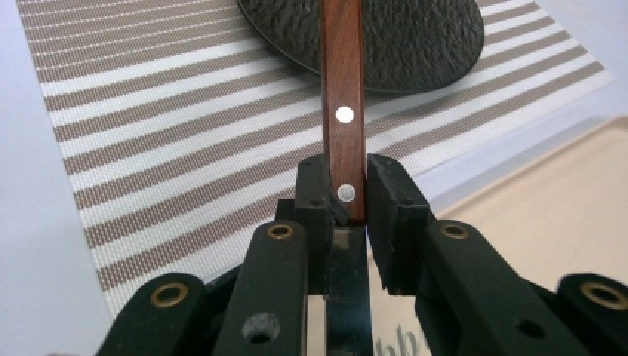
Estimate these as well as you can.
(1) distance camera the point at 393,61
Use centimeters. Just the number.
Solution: 24.5
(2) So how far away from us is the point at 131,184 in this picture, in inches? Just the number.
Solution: 7.0
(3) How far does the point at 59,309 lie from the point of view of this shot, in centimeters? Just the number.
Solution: 14.5
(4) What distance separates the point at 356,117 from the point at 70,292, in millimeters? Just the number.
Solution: 154
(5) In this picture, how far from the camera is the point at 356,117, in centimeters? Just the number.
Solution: 9.6
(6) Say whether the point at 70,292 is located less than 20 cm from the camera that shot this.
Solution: yes
